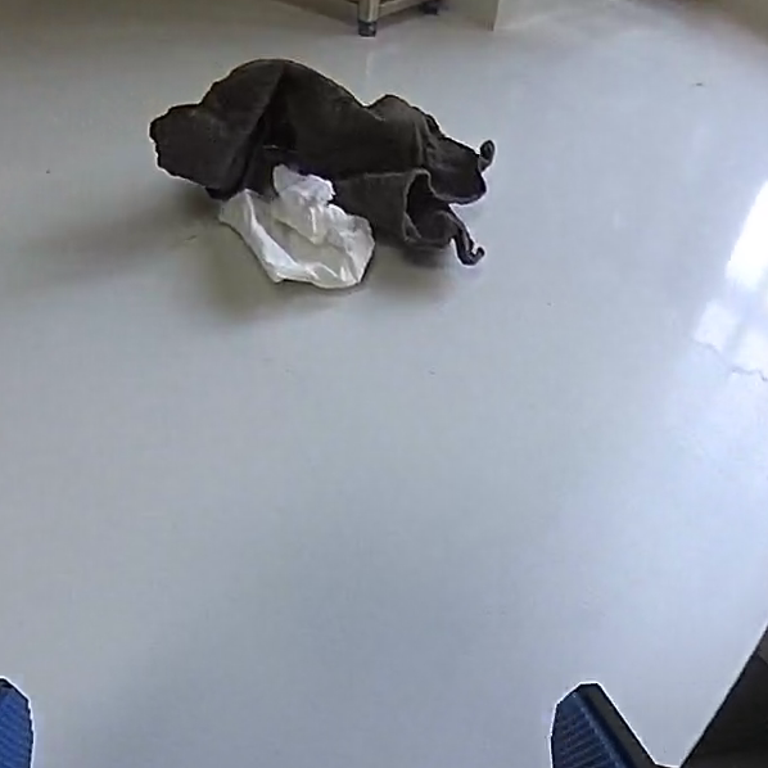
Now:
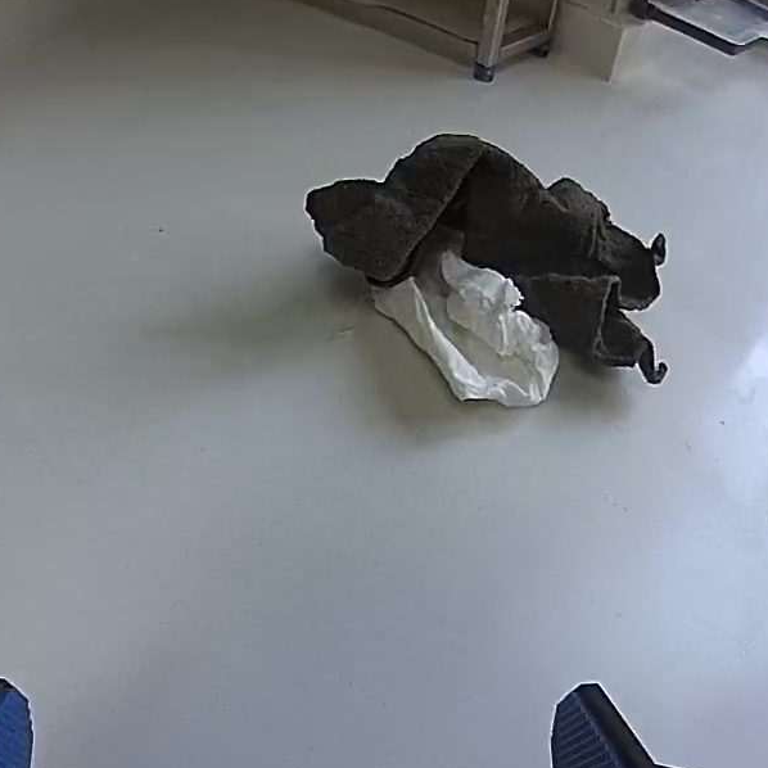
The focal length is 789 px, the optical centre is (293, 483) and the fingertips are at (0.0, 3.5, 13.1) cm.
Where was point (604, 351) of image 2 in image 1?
[416, 236]
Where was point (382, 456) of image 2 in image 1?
[212, 335]
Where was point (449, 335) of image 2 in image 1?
[270, 230]
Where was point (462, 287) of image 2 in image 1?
[285, 190]
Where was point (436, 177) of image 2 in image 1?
[246, 94]
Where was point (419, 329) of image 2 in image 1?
[246, 228]
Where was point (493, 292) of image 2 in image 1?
[310, 191]
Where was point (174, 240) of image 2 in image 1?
[60, 179]
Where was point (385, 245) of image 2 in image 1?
[205, 154]
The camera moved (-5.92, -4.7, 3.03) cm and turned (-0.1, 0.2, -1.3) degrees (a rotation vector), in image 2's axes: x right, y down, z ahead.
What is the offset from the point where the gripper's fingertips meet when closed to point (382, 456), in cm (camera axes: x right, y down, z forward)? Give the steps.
Match in image 1: (212, 335)
Lens distortion: small
Without the rotation = (212, 335) rotated by (0.1, -0.2, 1.3) degrees = (213, 332)
Parallax in x = 213 - 382 = -169 px
Pixels from centre = 213 - 293 = -80 px
Depth = (focal length * move right - pixels from centre * move ahead) / parallax = (789 * (-5.92) - (-80) * 3.03) / (-169) = (-4670.88 - (-242.4)) / (-169) = -4428.48 / (-169) = 26.2 cm
Right of the camera = (x - centre x) * depth / focal length = (382 - 293) * 26.2 / 789 = 3.0 cm
Down from the camera = (y - centre y) * depth / focal length = (456 - 483) * 26.2 / 789 = -0.9 cm
From the fingertips = (right, down, depth) - fingertips = (3.0, -0.9, 26.2) - (0.0, 3.5, 13.1) = (3.0, -4.4, 13.1) cm
Between the fingers? no
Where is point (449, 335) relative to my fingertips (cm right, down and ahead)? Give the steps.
Match in image 1: (270, 230)
Lens distortion: small
Without the rotation = (270, 230) rotated by (0.1, -0.2, 1.3) degrees = (273, 228)
Parallax in x = 273 - 449 = -176 px
Pixels from centre = 273 - 293 = -20 px
Depth = (focal length * move right - pixels from centre * move ahead) / parallax = (789 * (-5.92) - (-20) * 3.03) / (-176) = (-4670.88 - (-60.6)) / (-176) = -4610.28 / (-176) = 26.2 cm
Right of the camera = (x - centre x) * depth / focal length = (449 - 293) * 26.2 / 789 = 5.2 cm
Down from the camera = (y - centre y) * depth / focal length = (335 - 483) * 26.2 / 789 = -4.9 cm
From the fingertips = (right, down, depth) - fingertips = (5.2, -4.9, 26.2) - (0.0, 3.5, 13.1) = (5.2, -8.4, 13.1) cm
Between the fingers? no
